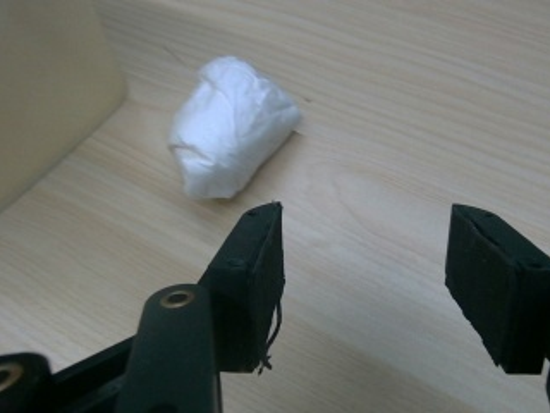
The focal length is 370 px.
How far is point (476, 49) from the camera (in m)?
0.244
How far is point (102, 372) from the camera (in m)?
0.062
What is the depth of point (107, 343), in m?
0.140
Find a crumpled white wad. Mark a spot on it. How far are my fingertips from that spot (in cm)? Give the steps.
Where the fingertips would meet: pixel (362, 235), depth ≈ 11.2 cm
Crumpled white wad: pixel (229, 126), depth ≈ 15.2 cm
Ahead = object depth − fingertip depth = 15.2 − 11.2 = 4.0 cm
Right of the fingertips ≈ -5.1 cm
Down from the fingertips ≈ -4.1 cm
Straight-line distance = √(ahead² + right² + down²) = √(4.0² + (-5.1)² + (-4.1)²) = 7.7 cm
